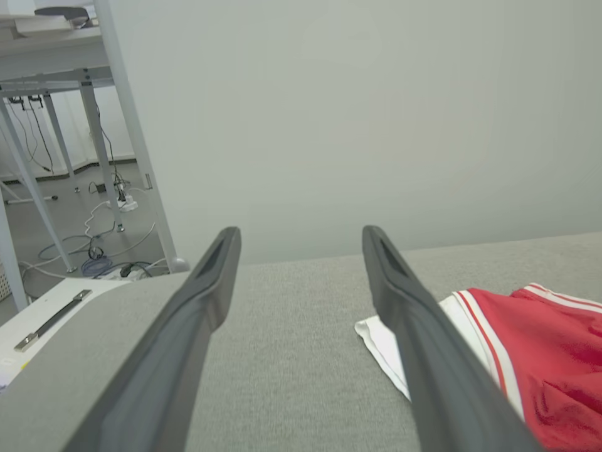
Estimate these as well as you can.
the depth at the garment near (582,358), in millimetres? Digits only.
255
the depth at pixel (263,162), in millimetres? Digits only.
629
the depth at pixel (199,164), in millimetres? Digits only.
626
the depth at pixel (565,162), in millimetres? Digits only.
654
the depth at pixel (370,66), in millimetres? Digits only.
555
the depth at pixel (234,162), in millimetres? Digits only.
626
